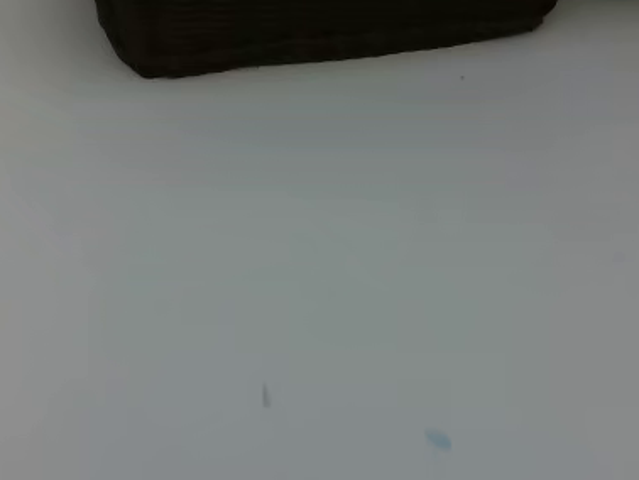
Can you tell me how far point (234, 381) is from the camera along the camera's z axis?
0.428 metres

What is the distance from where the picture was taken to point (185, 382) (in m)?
0.426

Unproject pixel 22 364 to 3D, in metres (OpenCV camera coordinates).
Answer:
(-0.124, 0.052, 0.426)

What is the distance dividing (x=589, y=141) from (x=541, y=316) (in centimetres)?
11.5

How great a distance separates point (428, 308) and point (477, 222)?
0.057 metres

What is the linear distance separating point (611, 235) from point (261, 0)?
0.201 metres

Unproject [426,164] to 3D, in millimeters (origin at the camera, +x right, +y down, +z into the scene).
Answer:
(53, -37, 512)

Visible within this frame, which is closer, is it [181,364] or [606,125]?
[181,364]

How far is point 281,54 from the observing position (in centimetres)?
54.0

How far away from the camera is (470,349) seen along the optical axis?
44.7 centimetres

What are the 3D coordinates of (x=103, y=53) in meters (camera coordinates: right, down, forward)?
(-0.113, -0.098, 0.542)

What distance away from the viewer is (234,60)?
0.535 meters

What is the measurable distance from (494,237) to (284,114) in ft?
0.408

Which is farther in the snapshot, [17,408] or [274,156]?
[274,156]

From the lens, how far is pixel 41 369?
1.395ft

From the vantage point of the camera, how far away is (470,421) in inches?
16.72

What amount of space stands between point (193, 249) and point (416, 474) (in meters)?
0.144

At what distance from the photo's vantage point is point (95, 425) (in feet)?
1.349

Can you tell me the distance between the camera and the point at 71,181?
488 mm

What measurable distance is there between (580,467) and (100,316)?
0.210m
